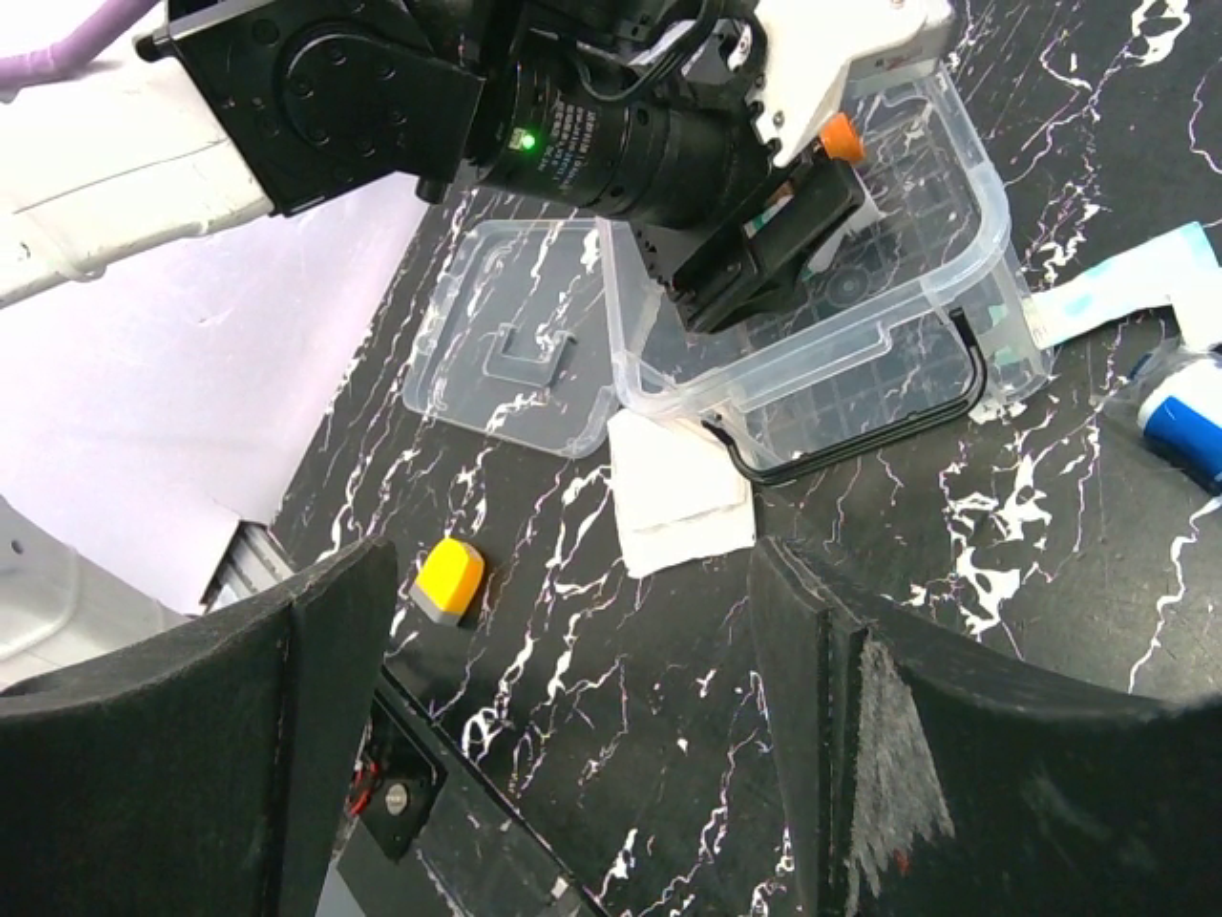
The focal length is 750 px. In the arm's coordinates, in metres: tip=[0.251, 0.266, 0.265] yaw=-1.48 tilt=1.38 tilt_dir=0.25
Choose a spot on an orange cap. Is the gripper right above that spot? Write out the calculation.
Orange cap: at (842, 142)
Spot straight below the gripper: (941, 693)
Gap right in the picture: about 0.016 m (measured parallel to the ground, though from here the point appears left of the landing spot)
Gap up in the picture: about 0.283 m
Picture right, in the arm's axes = (cos(yaw), sin(yaw)) = (cos(-1.48), sin(-1.48)) = (0.091, -0.996)
Picture up, in the arm's axes = (-sin(yaw), cos(yaw)) = (0.996, 0.091)
Move = gap right * picture right + gap up * picture up = 0.016 * (0.091, -0.996) + 0.283 * (0.996, 0.091) = (0.283, 0.010) m
New position = tip + move = (0.251, 0.266) + (0.283, 0.010) = (0.534, 0.276) m
Length of the move = sqrt(0.283^2 + 0.010^2) = 0.283 m
Lined up (within 0.02 m)? 0.283 >= 0.02, so no
